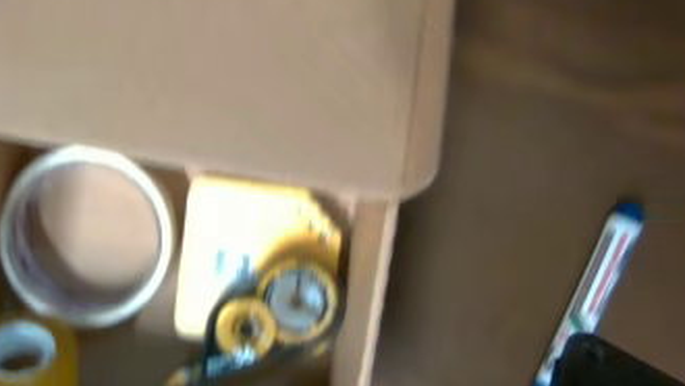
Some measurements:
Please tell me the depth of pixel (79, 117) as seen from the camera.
The depth is 26.3 cm.
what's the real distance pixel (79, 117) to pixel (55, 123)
Just about 1.1 cm.
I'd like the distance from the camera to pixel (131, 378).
It's about 35.8 cm away.
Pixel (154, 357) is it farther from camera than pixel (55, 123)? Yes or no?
Yes.
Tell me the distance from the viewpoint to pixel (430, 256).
Looks like 37.0 cm.
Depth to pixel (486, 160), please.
Close to 36.9 cm.
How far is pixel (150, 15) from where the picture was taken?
Pixel (150, 15) sits about 27.4 cm away.
